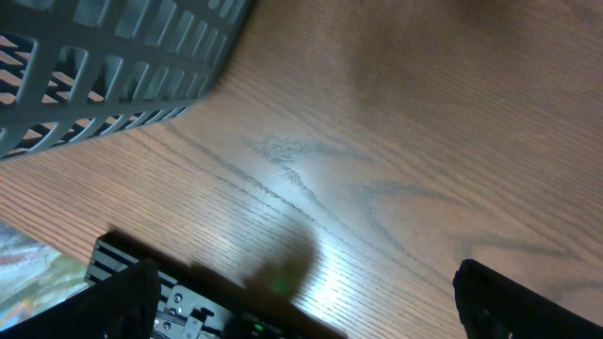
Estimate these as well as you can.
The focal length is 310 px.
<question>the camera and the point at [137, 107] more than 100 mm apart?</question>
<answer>Yes</answer>
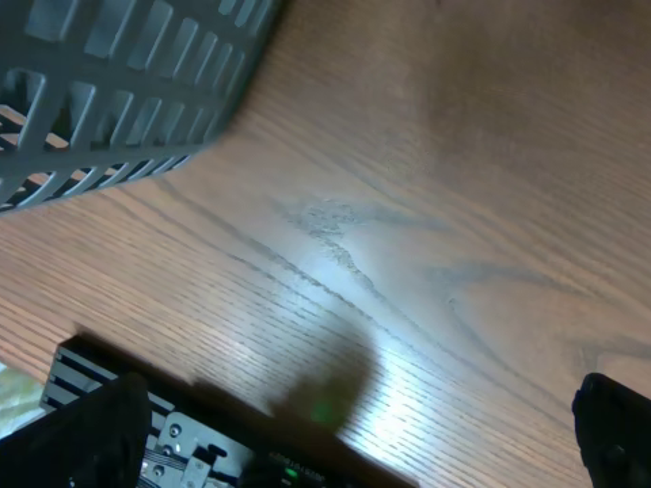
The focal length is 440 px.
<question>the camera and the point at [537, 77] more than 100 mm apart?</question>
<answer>Yes</answer>
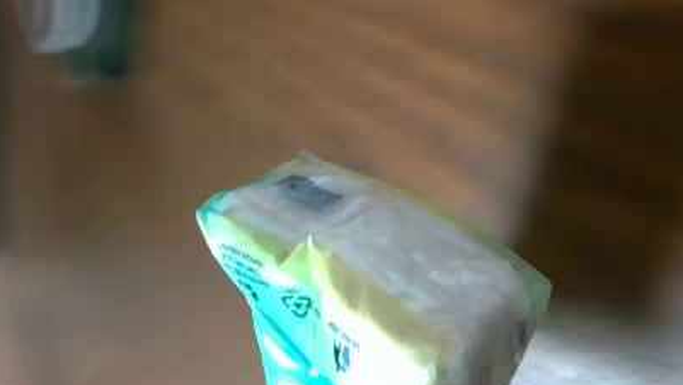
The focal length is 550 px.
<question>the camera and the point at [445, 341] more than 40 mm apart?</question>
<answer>Yes</answer>
